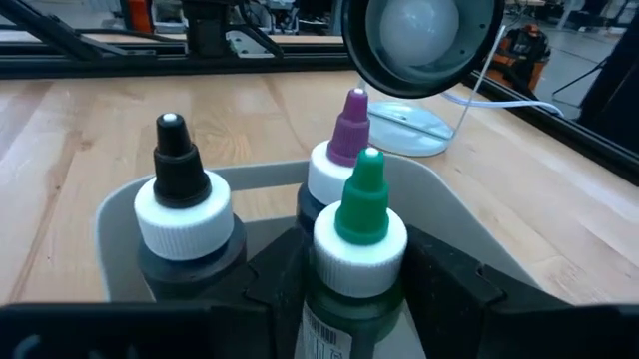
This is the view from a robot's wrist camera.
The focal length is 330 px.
Query: Could you tell me the side and height adjustment to line the gripper up with the purple bottle?
Options: left by 0 inches, down by 1 inch | left by 0 inches, up by 1 inch
Result: left by 0 inches, up by 1 inch
Query: Estimate the distance between the camera and the purple bottle.
Options: 4 inches | 8 inches | 1 inch | 2 inches
Result: 4 inches
